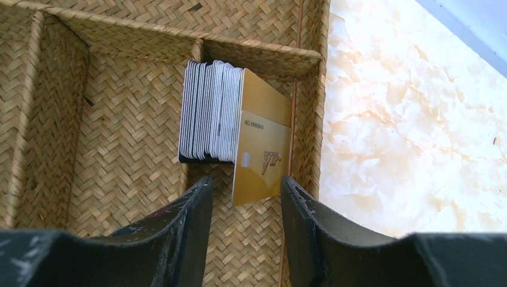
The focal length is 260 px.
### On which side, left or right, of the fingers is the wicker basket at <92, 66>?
Relative to the end effector, the wicker basket at <92, 66> falls on the left.

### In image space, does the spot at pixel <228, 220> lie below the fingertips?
Yep.

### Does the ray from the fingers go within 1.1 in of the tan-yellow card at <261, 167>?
yep

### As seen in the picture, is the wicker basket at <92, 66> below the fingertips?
Nope.

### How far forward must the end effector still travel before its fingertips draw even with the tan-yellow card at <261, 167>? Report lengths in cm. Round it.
To be level with the tan-yellow card at <261, 167>, the gripper must still advance 2 cm.

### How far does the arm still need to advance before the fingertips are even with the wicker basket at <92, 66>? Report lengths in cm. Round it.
To be level with the wicker basket at <92, 66>, the gripper must still advance 9 cm.

